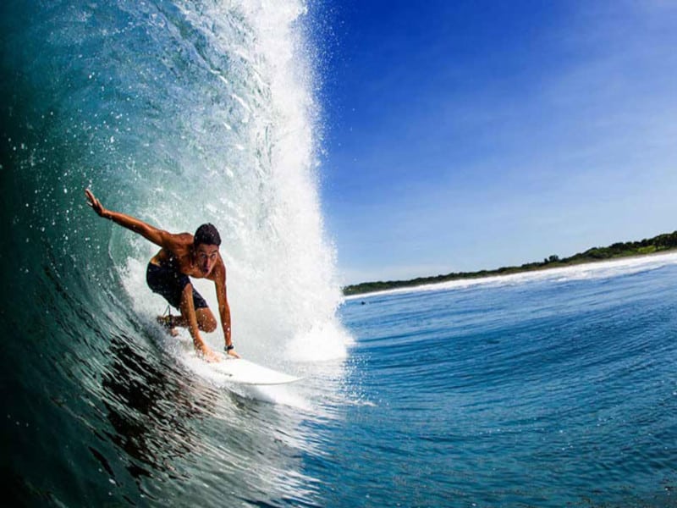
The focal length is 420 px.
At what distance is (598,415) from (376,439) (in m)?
2.23

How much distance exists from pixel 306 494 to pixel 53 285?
327 cm

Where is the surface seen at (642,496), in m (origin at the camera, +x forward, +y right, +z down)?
(2.66, 1.94, 1.55)

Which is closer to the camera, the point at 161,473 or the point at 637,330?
the point at 161,473

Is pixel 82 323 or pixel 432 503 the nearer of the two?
pixel 432 503

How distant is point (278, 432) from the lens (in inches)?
155

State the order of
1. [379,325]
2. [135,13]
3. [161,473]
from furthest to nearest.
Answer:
[379,325]
[135,13]
[161,473]

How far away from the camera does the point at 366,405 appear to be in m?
5.62

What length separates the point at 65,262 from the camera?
5102mm

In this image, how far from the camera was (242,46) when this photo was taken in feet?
25.0

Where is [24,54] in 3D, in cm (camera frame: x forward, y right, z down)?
(535, -404, -256)

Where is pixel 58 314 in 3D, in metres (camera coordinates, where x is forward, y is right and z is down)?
(3.77, -2.53, 0.55)

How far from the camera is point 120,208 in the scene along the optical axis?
7465mm

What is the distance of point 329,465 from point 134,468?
164 cm

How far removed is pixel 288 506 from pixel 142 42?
6753mm

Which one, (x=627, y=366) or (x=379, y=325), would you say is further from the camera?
(x=379, y=325)

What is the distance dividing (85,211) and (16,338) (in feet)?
14.2

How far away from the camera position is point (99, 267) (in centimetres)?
611

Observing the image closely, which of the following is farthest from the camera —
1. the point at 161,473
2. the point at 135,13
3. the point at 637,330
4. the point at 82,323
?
the point at 637,330

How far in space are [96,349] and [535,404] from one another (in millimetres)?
4731

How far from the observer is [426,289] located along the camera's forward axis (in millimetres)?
56125

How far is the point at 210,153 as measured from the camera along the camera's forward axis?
7945 millimetres

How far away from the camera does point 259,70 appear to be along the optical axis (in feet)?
26.5
